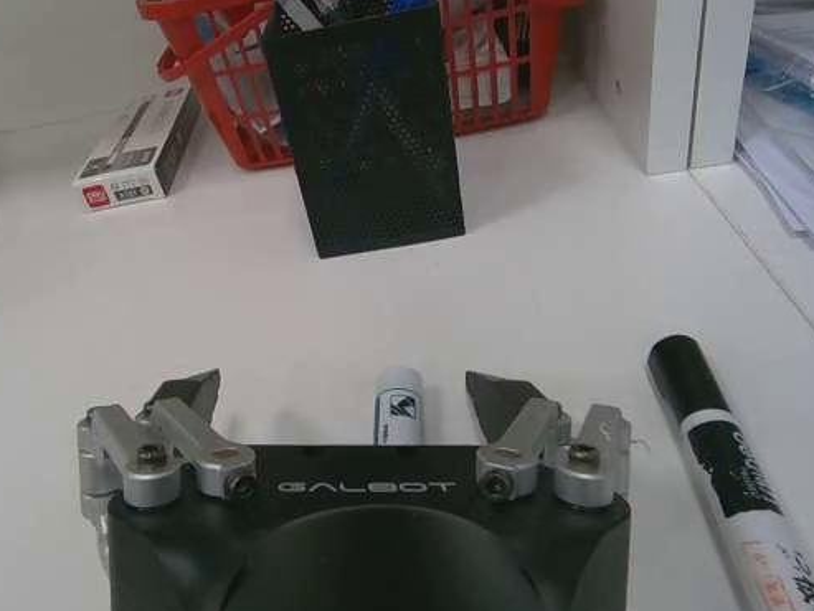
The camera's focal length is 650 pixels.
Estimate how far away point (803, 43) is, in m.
0.282
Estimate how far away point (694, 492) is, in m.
0.178
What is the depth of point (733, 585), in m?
0.158
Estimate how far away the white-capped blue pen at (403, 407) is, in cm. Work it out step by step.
Real span ≈ 1.6 cm
Endpoints: (375, 407), (423, 407)
Span in pixels = 423 - 375 = 48 px
Distance from the camera = focal length × real span / span in pixels = 650 × 1.6 / 48 = 21.7 cm
